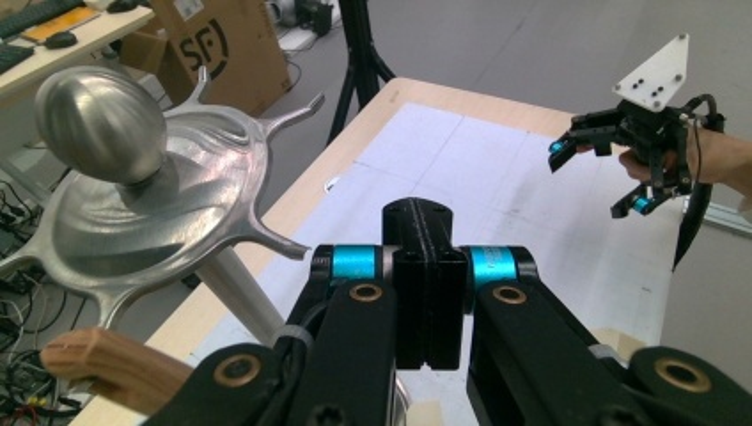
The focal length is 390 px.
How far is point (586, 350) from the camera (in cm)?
5.6
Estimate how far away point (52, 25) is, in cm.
135.5
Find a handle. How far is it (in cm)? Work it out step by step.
Location: (139, 377)
Opposite edges: (102, 395), (126, 337)
Size in the image = sqrt((126 - 102)^2 + (395 - 337)^2) = 63 px
True size ≈ 1.7 cm
Depth = focal length * true size / size in the image = 390 * 1.7 / 63 = 10.5 cm
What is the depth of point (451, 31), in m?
2.16
